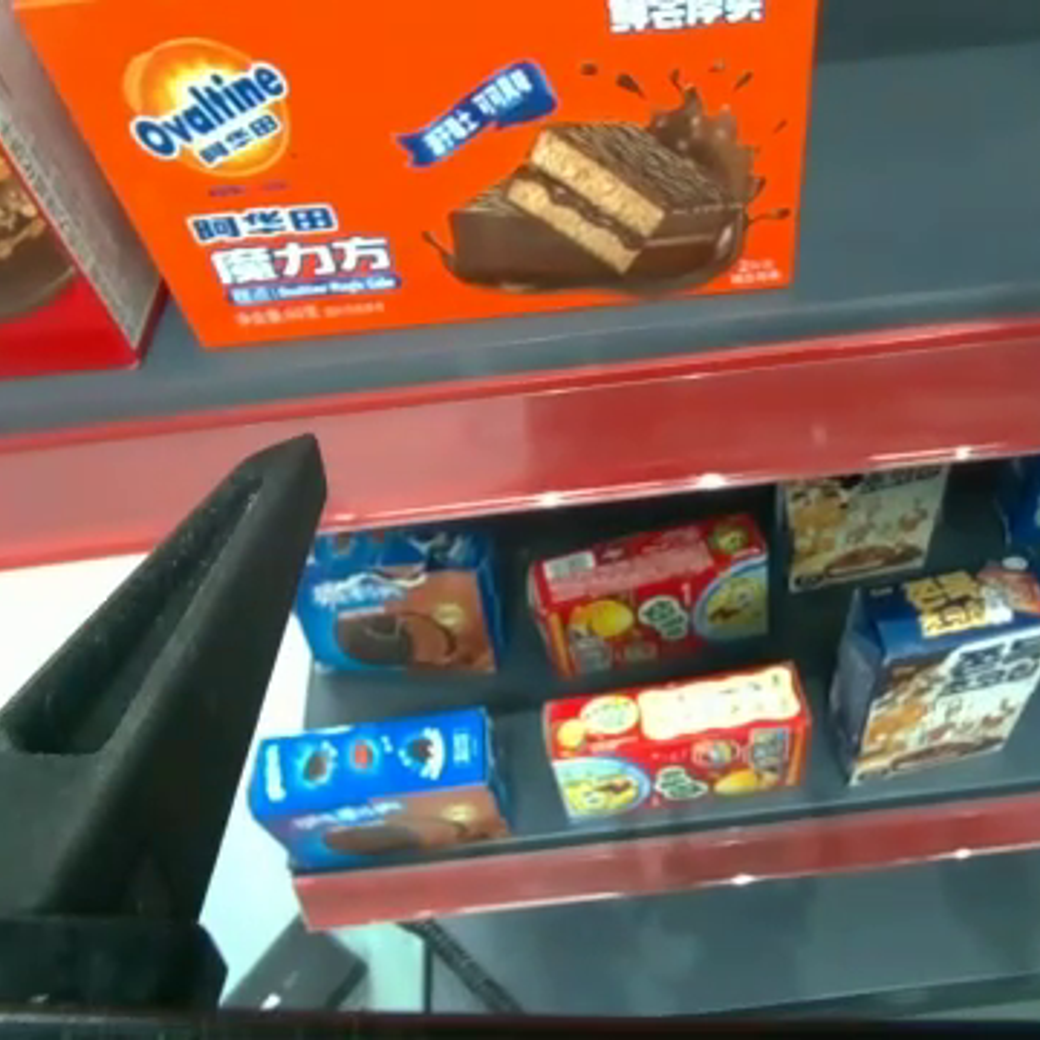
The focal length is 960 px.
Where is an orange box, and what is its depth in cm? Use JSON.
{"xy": [457, 160], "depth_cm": 23.3}
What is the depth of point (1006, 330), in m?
0.266
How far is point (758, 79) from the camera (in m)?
0.221
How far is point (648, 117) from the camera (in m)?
0.226
